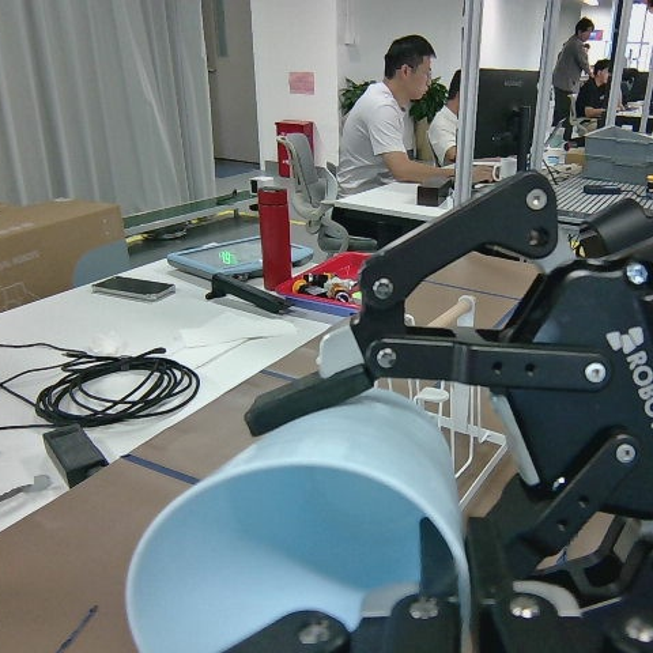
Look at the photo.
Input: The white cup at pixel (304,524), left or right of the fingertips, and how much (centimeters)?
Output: Approximately 4.9 centimeters left.
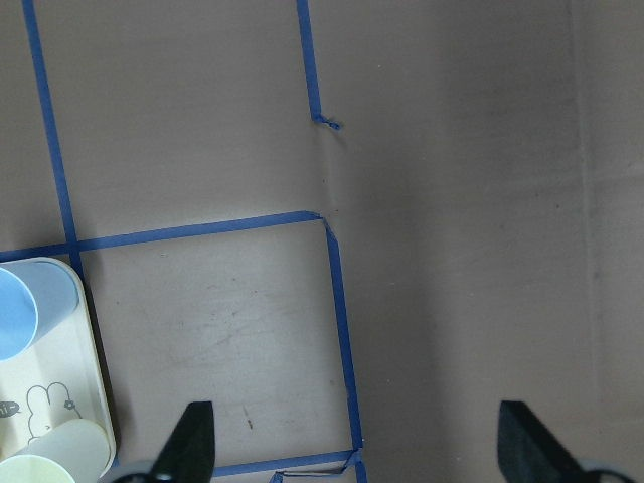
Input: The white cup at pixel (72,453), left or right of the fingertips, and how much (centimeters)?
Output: Approximately 22.6 centimeters left.
